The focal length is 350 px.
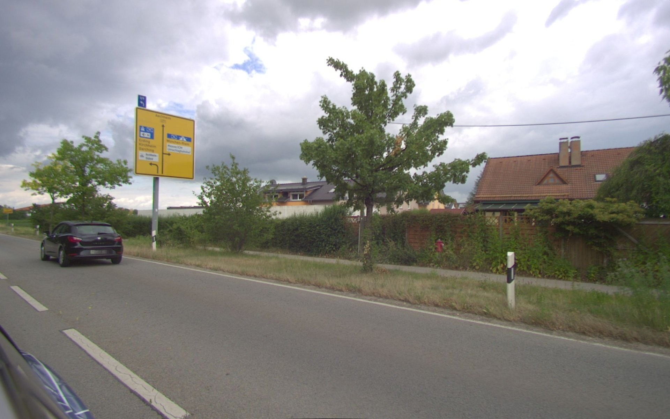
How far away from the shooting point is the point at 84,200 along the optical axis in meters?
23.3

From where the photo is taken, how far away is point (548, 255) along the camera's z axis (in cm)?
1156

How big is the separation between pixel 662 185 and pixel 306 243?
1401cm

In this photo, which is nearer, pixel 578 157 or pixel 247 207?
pixel 247 207

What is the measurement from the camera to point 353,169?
8.39 m

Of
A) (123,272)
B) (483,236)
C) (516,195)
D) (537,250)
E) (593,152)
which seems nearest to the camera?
(123,272)

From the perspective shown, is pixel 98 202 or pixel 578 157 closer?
pixel 98 202

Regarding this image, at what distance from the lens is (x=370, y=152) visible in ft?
27.8

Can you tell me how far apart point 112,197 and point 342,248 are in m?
17.1

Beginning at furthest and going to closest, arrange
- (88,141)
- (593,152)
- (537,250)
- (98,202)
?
1. (593,152)
2. (88,141)
3. (98,202)
4. (537,250)

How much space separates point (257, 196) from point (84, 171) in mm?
19694

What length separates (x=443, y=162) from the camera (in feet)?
31.9

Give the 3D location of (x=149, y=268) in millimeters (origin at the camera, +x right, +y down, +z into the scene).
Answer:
(-5614, 1814, 10861)

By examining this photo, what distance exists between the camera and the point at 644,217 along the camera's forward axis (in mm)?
10358

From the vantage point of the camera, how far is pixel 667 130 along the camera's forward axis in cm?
1254

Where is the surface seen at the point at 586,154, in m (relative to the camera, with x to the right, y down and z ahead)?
(22.37, -4.53, 30.35)

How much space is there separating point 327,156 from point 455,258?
7339mm

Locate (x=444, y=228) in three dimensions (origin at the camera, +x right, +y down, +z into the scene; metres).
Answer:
(4.63, 0.80, 14.11)

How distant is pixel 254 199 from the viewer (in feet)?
47.6

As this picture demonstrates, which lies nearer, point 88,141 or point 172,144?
point 172,144

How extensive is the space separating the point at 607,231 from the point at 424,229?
6073 mm

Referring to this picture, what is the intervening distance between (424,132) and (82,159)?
24.2m

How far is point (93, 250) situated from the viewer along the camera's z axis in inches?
388
